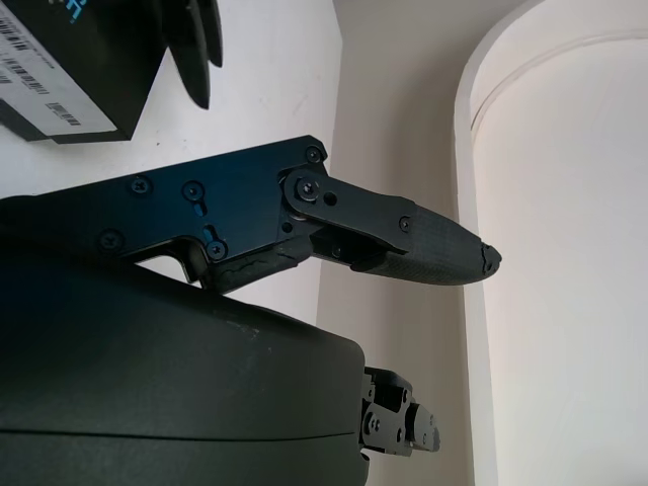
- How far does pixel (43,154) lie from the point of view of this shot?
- It's 0.212 m away.
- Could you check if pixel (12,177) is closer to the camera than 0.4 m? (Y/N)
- Y.
